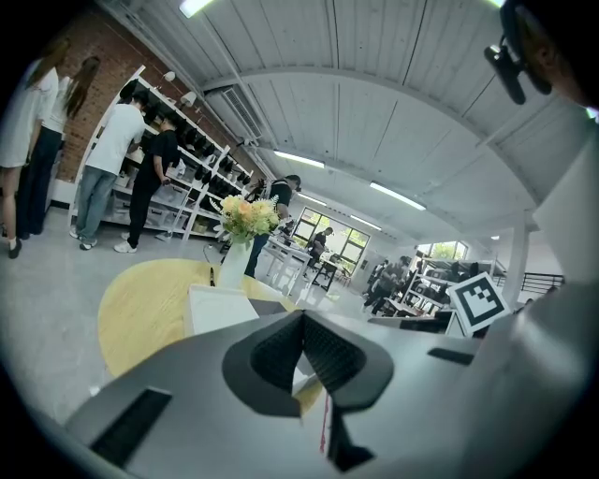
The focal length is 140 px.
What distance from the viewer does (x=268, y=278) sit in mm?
2664

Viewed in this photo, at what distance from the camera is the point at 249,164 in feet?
11.824

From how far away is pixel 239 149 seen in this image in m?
3.055

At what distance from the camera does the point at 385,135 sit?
157.8cm

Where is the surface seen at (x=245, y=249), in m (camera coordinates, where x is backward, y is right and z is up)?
(-0.379, -0.150, -0.022)

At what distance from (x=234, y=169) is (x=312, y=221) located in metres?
3.009

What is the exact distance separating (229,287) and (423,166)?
284.5 cm

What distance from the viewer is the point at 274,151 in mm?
2751

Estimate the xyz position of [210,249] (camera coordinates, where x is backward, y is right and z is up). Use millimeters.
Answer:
(-2504, -1755, -156)

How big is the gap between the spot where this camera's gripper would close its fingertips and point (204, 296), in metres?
0.245

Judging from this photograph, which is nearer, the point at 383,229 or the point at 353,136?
the point at 353,136

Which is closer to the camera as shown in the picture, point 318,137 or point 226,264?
point 226,264

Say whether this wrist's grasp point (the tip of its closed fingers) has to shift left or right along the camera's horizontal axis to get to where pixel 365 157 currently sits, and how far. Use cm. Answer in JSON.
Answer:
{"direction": "right", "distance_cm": 121.6}

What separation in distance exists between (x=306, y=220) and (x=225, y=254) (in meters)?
3.077

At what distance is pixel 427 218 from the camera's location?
2.822m

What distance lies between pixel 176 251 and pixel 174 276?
201.4 cm

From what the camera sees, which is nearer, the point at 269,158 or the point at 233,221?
the point at 233,221

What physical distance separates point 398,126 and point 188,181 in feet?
10.570

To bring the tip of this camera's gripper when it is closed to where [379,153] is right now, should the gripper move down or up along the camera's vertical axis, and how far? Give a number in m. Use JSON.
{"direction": "up", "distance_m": 1.546}

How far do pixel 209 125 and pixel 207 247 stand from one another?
97.48 inches

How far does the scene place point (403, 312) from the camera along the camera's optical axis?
82.00 inches

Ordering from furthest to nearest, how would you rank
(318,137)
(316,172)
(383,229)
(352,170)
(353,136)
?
(383,229), (316,172), (352,170), (318,137), (353,136)

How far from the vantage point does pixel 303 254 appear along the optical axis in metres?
2.167

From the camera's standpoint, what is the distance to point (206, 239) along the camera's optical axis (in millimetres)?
2903

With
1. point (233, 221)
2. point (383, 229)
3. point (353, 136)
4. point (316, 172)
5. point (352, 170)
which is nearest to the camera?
point (233, 221)

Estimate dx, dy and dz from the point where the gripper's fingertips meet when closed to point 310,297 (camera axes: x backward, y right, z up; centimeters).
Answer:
(-258.0, 20.4, -107.4)

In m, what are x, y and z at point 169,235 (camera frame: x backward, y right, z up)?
(-1.857, -2.148, 0.102)
